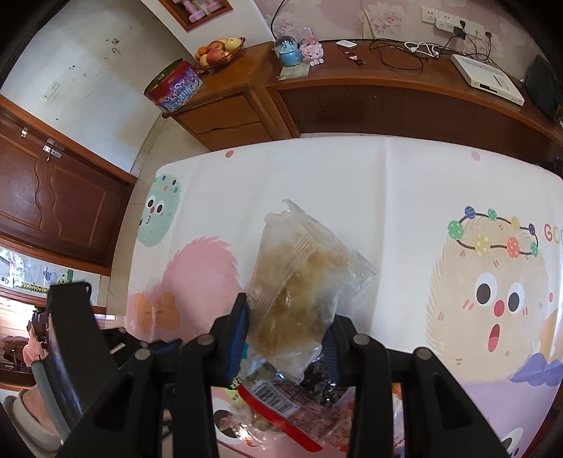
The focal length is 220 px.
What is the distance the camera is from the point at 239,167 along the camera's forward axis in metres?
0.238

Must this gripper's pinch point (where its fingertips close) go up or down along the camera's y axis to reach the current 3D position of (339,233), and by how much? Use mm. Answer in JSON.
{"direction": "up", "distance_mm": 44}

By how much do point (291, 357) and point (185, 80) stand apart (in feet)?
3.170

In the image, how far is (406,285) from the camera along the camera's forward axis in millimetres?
149

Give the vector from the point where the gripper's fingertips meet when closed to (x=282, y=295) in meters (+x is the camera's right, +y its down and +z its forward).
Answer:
(-0.001, -0.010, -0.024)

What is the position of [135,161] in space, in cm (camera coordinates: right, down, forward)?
(-134.9, -74.2, 153.1)

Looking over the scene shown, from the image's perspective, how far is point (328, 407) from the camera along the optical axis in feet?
0.400

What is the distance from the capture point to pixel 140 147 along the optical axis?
5.115ft

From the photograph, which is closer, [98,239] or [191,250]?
[191,250]

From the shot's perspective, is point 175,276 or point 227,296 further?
point 175,276

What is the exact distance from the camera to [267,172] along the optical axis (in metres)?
0.222

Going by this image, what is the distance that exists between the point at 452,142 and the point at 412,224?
3.300 feet

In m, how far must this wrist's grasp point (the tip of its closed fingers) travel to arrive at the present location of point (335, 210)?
0.097

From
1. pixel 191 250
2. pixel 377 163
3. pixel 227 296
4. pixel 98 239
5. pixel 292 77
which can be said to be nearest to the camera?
pixel 377 163

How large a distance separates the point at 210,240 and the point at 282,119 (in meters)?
0.882

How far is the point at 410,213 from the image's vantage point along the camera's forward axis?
0.526 feet

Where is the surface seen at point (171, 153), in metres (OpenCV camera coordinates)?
(-0.874, -0.704, 1.435)

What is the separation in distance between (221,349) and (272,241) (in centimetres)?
6.3

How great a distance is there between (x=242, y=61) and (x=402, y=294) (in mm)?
996

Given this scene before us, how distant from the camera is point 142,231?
0.285 meters

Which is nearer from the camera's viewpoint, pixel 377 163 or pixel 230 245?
pixel 377 163

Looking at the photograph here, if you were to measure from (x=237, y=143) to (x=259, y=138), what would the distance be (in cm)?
13.4

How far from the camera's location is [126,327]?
0.844ft

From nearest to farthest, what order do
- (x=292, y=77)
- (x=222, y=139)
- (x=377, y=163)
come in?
(x=377, y=163), (x=292, y=77), (x=222, y=139)

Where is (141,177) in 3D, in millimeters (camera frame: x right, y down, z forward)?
(-1234, -569, 1536)

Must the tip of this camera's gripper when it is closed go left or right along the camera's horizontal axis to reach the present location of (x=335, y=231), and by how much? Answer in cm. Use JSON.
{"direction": "right", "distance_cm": 4.4}

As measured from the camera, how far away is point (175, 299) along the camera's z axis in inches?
8.96
